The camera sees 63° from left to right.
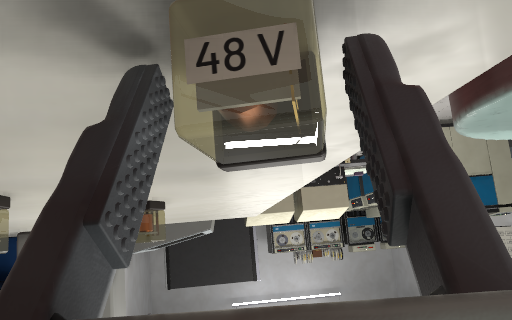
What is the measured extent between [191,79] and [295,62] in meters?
0.024

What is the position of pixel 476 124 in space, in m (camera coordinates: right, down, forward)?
(0.213, -0.034, 0.404)

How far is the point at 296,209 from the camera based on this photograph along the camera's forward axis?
11.124 feet

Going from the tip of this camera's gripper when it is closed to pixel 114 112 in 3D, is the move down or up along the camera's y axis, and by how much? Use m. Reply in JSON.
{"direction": "down", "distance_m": 0.020}

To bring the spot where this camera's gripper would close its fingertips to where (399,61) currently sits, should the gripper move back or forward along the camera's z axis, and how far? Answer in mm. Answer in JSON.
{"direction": "forward", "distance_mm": 23}

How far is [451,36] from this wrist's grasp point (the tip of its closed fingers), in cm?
6.6

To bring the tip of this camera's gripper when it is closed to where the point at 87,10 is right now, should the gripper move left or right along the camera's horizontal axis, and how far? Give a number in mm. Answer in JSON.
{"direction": "left", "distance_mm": 41}

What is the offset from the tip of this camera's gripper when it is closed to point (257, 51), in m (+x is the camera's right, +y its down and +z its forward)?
(0.001, 0.007, -0.037)

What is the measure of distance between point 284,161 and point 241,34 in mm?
50

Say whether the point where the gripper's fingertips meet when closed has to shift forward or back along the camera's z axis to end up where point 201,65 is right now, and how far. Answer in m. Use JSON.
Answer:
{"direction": "back", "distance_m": 0.036}

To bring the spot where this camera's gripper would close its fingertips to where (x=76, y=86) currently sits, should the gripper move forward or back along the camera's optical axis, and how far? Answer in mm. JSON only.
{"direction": "forward", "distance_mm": 20}

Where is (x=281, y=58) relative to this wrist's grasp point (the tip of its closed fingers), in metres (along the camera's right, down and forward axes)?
(0.006, 0.009, -0.039)

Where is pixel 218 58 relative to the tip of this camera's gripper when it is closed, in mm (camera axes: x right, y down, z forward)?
(-8, 9, -36)

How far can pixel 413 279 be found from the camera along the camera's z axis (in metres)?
9.337

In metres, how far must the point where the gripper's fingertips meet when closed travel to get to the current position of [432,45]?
0.062

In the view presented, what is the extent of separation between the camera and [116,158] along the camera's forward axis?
0.091 metres

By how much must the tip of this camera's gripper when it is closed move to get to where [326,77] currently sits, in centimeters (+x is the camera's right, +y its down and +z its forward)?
(2.8, -0.1, 3.3)

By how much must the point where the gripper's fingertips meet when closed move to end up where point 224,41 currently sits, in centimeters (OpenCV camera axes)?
(-0.6, 0.5, -3.6)

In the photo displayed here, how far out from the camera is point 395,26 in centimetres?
12.7

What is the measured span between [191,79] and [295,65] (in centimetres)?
2.4
